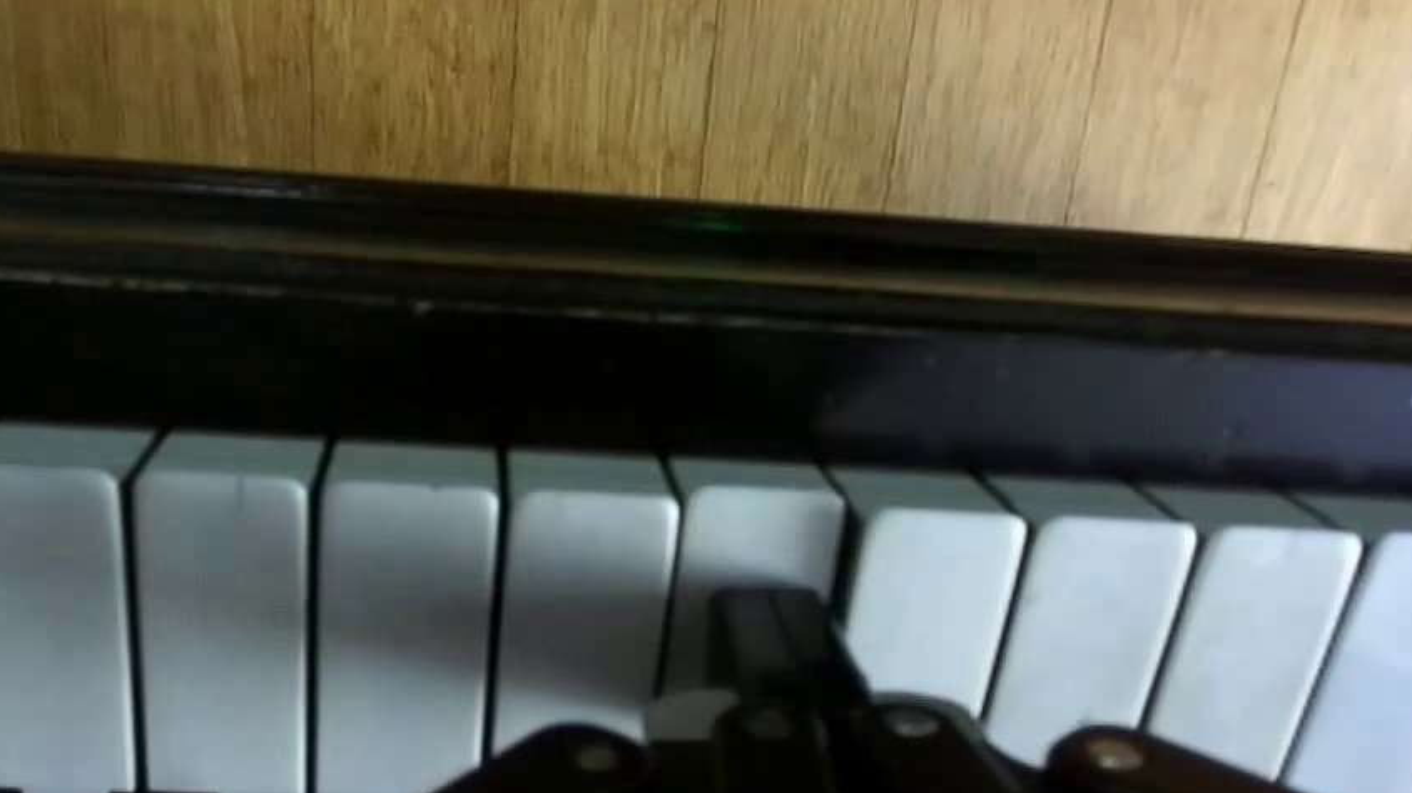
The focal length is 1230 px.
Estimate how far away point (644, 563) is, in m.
0.162
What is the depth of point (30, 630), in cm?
16.0
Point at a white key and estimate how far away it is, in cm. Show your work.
Location: (219, 484)
Endpoints: (142, 671), (308, 678)
Size in pixels = √((308 − 142)² + (678 − 671)²) = 166 px
Actual size ≈ 2.2 cm
Distance = focal length × actual size ÷ size in pixels = 1230 × 2.2 ÷ 166 = 16.3 cm
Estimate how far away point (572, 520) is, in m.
0.159
